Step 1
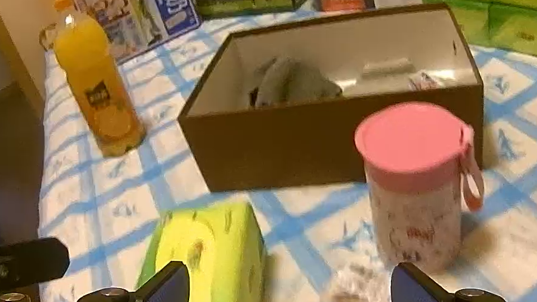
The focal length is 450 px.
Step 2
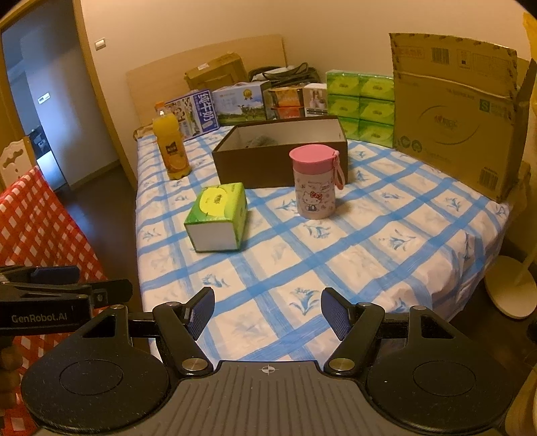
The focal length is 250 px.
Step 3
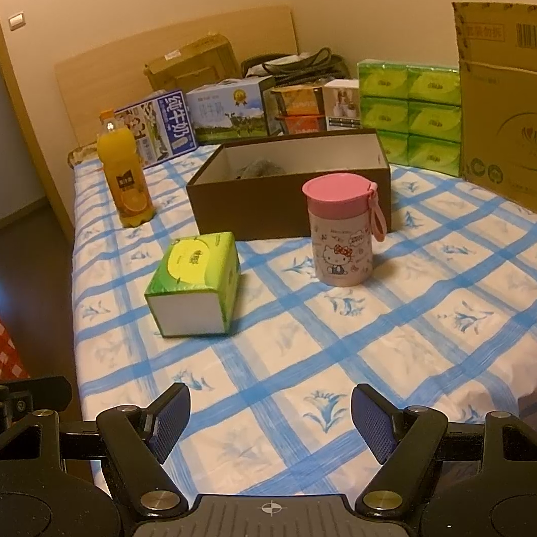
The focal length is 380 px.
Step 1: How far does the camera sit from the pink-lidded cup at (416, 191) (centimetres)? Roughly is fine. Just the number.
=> 35
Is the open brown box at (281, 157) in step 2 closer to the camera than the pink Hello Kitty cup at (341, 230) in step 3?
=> no
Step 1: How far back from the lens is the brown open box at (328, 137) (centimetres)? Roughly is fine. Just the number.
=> 49
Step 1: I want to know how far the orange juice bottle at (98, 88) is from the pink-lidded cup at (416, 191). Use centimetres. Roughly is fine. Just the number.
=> 52
